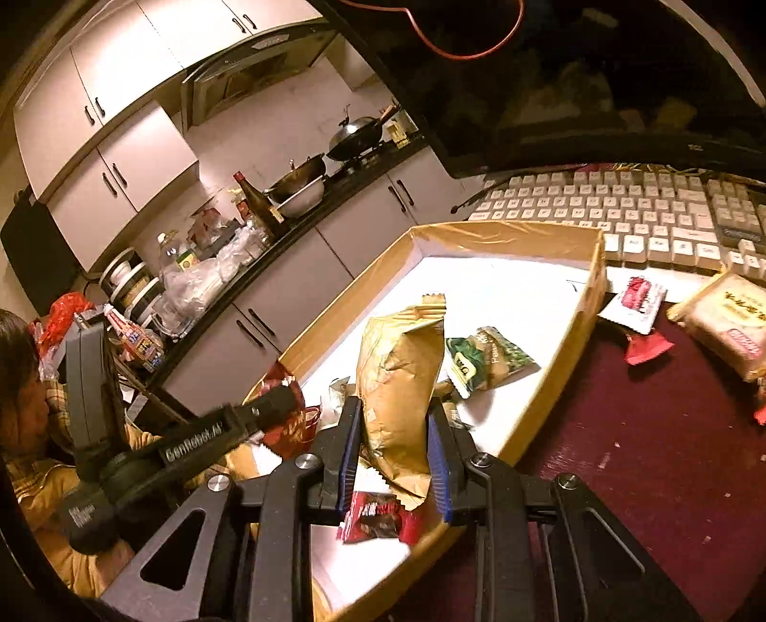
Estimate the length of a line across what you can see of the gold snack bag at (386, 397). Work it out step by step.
Real size ≈ 2.8 cm
Edge pixels: (358, 395), (429, 402)
Apparent size = √((429 - 358)² + (402 - 395)²) = 71 px
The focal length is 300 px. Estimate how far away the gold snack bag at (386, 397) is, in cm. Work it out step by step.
Depth = focal length · real size / apparent size = 300 · 2.8 / 71 = 11.8 cm
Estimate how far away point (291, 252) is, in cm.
94.1
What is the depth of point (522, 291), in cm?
23.5
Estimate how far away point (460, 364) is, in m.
0.178
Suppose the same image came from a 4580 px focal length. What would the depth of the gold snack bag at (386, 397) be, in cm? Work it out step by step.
Depth = focal length · real size / apparent size = 4580 · 2.8 / 71 = 180.6 cm
